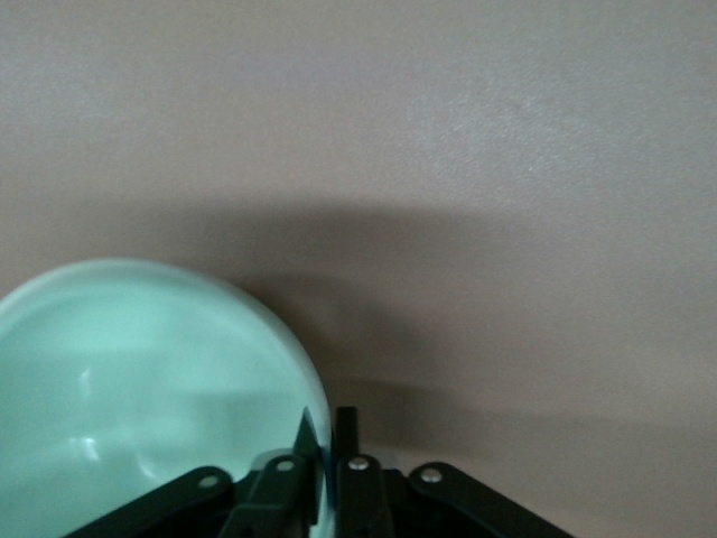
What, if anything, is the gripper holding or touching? The gripper has the rim of a mint-green bowl between its jaws.
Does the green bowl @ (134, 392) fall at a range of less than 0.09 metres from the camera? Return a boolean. false
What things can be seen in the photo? A mint-green bowl, a black gripper and a plain greyish-beige surface with shadows on it are in view.
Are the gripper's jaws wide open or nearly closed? The jaws are nearly closed, with their tips close together.
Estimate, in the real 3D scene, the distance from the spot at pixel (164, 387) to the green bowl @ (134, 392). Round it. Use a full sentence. In the real scene, the spot at pixel (164, 387) and the green bowl @ (134, 392) are separated by 0.01 metres, point to point.
